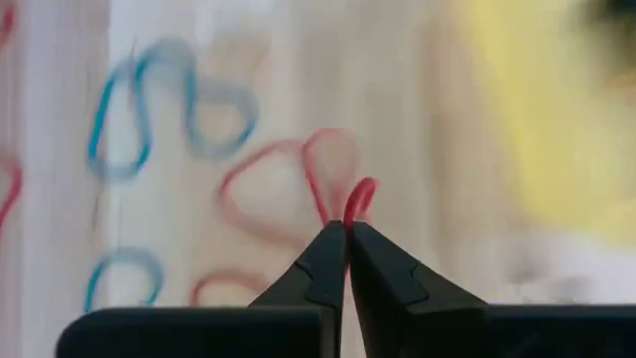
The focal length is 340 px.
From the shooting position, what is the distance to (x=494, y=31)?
0.669ft

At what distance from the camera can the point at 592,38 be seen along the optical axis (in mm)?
207

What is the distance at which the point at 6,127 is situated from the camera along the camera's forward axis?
18.4 cm

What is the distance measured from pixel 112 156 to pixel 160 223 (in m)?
0.045

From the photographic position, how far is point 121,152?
0.186m

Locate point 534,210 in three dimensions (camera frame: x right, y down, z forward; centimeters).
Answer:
(12.5, 1.8, 19.5)

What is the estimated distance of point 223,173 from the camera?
0.188 meters

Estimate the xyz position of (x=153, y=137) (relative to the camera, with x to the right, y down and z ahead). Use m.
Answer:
(-0.091, -0.023, 0.188)

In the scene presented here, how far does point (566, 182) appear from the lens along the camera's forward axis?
197 mm

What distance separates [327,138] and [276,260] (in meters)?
0.073

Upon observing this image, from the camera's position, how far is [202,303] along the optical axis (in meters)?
0.181

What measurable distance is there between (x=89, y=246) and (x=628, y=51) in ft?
1.095

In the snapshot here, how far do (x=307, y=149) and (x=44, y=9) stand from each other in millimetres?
167

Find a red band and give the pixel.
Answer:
(359, 196)

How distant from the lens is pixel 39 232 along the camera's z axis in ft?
0.590
